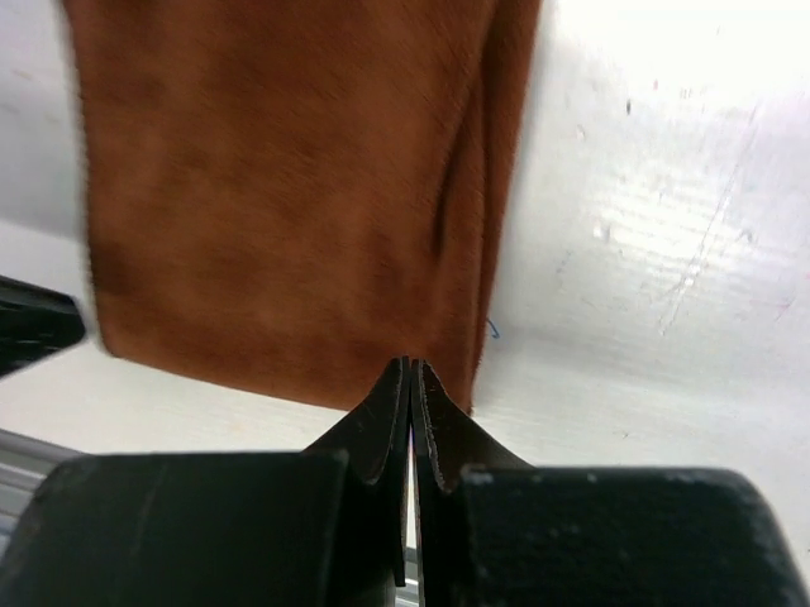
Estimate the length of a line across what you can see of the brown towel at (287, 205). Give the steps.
Physical size ≈ 14.3 cm
Edge pixels: (87, 205), (504, 205)
Size in the image = 504 − 87 = 417 px
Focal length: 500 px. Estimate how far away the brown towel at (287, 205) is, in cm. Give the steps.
Depth = focal length × physical size / size in the image = 500 × 14.3 / 417 = 17.1 cm
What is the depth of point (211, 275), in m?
0.179
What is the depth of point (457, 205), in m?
0.153
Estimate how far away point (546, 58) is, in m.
0.137
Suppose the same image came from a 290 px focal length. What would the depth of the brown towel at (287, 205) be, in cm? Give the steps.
Depth = focal length × physical size / size in the image = 290 × 14.3 / 417 = 9.9 cm
